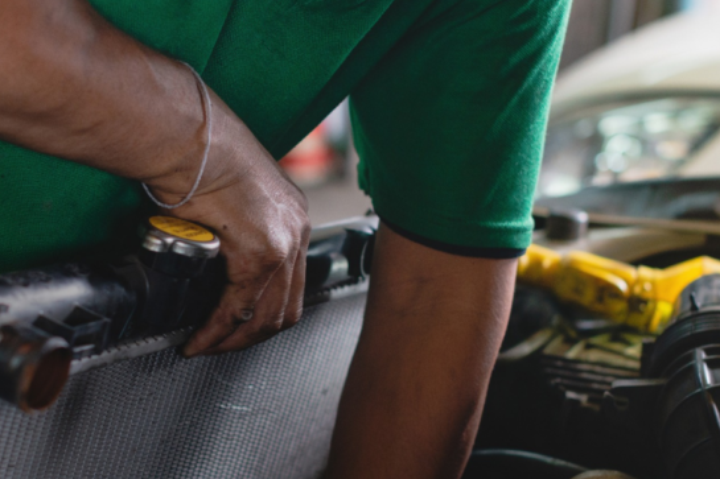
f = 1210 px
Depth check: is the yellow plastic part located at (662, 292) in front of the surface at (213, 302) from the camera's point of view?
No

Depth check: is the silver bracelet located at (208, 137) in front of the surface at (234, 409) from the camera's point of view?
Yes

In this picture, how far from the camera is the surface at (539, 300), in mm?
About 1047 millimeters.

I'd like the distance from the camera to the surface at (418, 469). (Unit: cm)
It's roughly 84.1 centimeters from the lens.

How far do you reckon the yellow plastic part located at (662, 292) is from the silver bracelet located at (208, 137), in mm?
483 millimeters or so.

